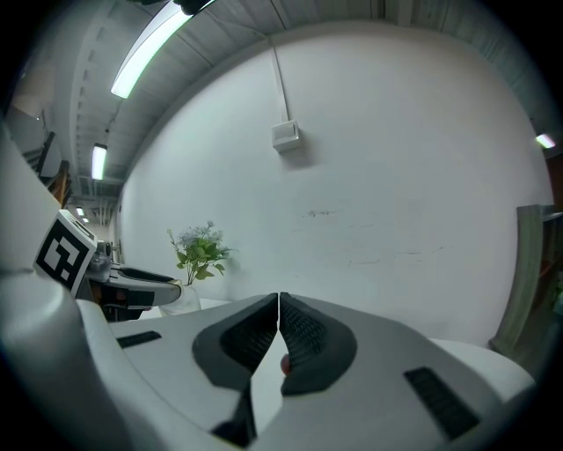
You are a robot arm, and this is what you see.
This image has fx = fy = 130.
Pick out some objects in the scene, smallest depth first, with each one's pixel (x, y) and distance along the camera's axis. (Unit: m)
1. green leafy plant: [199, 249], 0.339 m
2. white wall switch box: [286, 136], 0.353 m

